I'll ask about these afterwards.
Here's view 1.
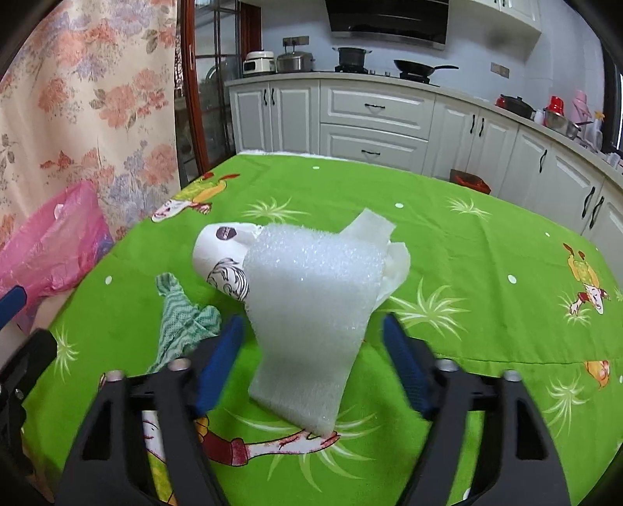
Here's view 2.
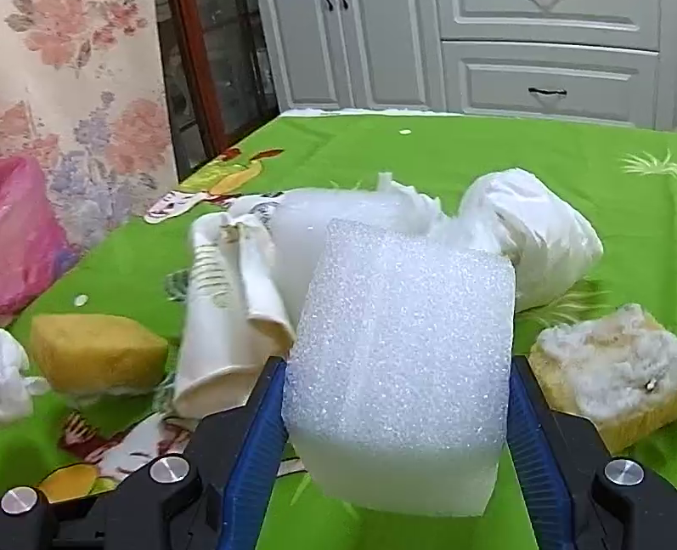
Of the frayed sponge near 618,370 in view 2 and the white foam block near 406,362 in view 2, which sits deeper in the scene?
The frayed sponge.
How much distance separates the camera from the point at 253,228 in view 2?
9.3in.
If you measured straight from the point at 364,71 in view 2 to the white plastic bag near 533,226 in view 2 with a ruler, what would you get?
70.8in.
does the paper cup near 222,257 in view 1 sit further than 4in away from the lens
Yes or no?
Yes.
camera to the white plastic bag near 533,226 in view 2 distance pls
8.2in.
